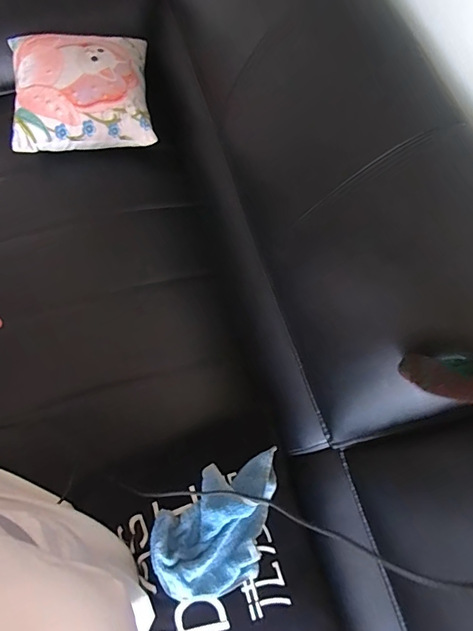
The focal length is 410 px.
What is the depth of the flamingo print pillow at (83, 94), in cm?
102.8
